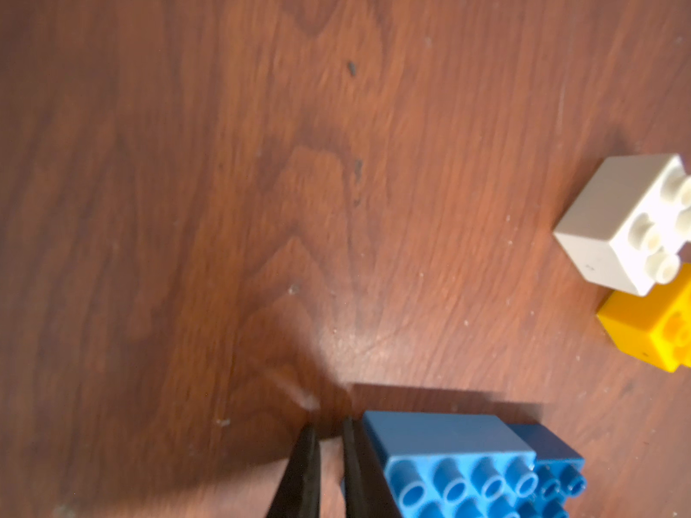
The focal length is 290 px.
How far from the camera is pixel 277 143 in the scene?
69 millimetres

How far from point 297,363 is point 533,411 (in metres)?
0.112

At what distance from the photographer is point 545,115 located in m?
0.092

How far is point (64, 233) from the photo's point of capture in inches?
2.33

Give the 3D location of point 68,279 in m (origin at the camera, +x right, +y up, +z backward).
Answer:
(-0.061, -0.004, -0.061)

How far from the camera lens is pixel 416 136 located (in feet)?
0.263

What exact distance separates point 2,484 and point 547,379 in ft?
0.591

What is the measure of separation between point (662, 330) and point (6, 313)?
7.76 inches

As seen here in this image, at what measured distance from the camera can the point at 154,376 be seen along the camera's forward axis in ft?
0.237

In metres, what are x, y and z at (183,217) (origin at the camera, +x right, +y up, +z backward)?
(-0.037, 0.009, -0.066)

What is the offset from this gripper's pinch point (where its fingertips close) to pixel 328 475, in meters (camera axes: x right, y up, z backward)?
(-0.003, -0.019, -0.005)

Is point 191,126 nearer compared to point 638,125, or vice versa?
point 191,126

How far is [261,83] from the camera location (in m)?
0.065

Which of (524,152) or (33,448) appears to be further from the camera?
(524,152)

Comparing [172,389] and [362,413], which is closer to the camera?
[172,389]

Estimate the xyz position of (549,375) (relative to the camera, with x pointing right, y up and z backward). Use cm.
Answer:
(8.7, -4.7, -12.7)

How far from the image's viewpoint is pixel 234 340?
7.7 centimetres

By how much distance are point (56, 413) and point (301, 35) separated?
10.1cm

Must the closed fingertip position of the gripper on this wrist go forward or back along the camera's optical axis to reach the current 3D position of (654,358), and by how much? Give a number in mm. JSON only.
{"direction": "forward", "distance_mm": 25}

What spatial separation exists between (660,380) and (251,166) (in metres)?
0.227

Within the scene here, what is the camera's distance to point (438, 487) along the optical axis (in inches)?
3.27

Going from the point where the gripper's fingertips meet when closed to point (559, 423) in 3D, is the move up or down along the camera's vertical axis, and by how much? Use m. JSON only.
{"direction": "down", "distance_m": 0.022}

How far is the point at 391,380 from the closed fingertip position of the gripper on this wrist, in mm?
22

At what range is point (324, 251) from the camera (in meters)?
0.079

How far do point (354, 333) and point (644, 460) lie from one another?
0.220 meters
